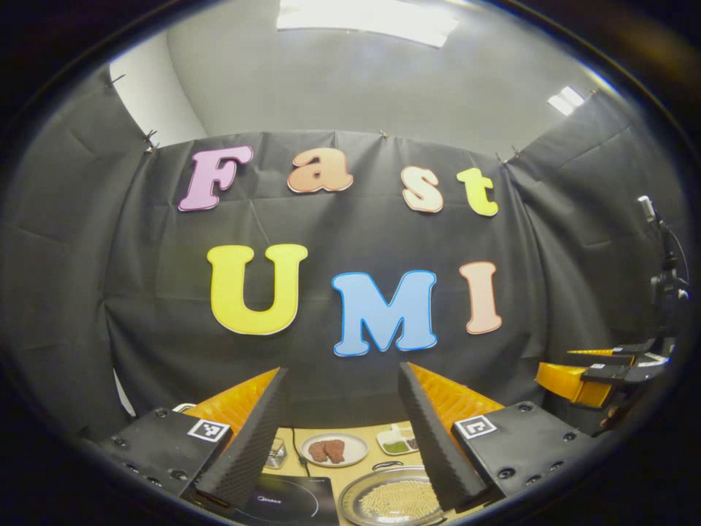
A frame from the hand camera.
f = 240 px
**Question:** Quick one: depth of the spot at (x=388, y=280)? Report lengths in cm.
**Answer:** 85.6 centimeters

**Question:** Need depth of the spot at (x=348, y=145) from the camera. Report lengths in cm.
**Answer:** 105.9 centimeters

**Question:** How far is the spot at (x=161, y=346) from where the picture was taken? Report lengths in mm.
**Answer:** 609 millimeters

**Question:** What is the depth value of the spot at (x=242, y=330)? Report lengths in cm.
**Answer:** 70.8 centimeters

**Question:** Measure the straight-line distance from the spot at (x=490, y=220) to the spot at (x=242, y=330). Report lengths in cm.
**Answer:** 123.7 centimeters

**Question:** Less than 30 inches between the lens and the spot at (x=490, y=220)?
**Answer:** no

